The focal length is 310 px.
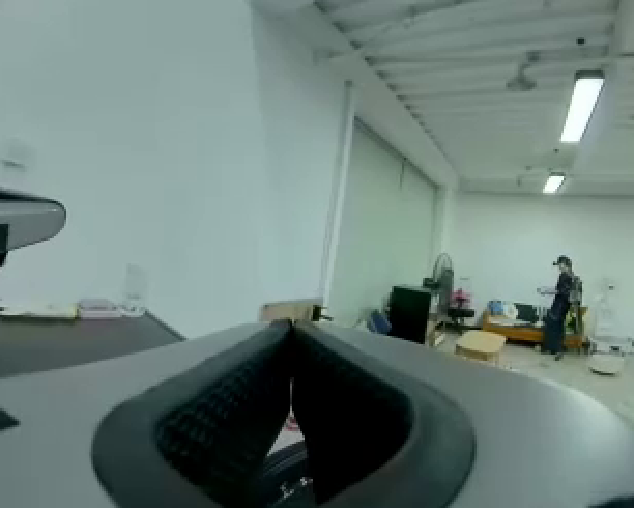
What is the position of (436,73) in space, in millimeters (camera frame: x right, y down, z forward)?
(1056, -1482, 2276)

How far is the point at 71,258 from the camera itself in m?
0.976

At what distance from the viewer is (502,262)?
16.927 feet

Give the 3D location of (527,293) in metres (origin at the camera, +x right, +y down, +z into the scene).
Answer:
(3.562, 0.814, 4.960)

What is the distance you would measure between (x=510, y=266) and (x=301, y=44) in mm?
5083

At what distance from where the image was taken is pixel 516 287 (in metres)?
5.052

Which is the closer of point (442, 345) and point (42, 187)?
point (42, 187)

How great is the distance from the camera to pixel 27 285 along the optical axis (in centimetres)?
86.2

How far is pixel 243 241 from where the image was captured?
5.516ft

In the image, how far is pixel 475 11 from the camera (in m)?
1.465

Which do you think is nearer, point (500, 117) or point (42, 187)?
point (42, 187)

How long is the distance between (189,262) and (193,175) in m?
0.412

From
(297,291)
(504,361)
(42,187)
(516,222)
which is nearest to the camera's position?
(42,187)

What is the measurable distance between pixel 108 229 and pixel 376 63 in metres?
2.366

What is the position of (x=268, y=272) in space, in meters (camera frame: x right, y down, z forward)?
(-0.291, 0.117, 1.893)

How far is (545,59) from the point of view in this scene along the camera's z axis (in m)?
1.736

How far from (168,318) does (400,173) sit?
10.866ft

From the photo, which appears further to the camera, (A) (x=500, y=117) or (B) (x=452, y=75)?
(A) (x=500, y=117)

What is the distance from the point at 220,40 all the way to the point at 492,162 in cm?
426.0

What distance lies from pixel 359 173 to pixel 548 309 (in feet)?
13.876

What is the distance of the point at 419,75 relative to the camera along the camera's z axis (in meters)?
2.361

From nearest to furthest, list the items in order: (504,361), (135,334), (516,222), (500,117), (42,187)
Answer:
(135,334), (42,187), (500,117), (504,361), (516,222)

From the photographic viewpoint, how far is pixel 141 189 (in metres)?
1.150
